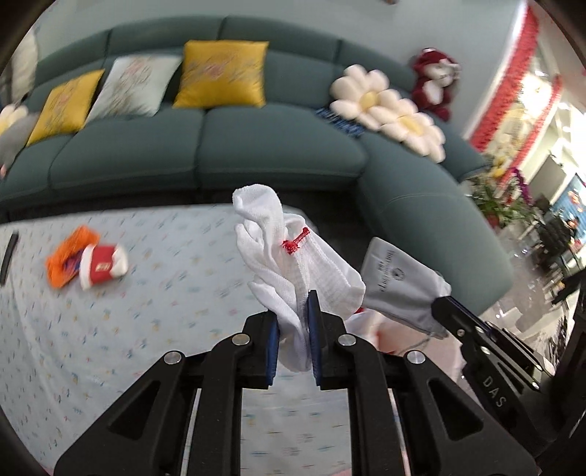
> farther from camera: the spot at [303, 90] or the red-and-white wrapper at [103, 268]?
The spot at [303, 90].
> At what distance from the camera does the spot at [325, 112] appear?
Around 41.3 inches.
> What's the depth of the spot at [374, 363] in this frame?
Around 2.6 inches.
> How far is the patterned tabletop at [110, 330] from where the picture was taken?
Around 9.7 inches.
> I'd like the distance from the camera to the spot at [197, 377].
Around 2.5 inches.
> What's the depth to the spot at [224, 318]?
Around 12.6 inches.
> What is the direct line distance between the patterned tabletop at [110, 330] and the red-and-white wrapper at [103, 268]?
Around 4.1 inches.
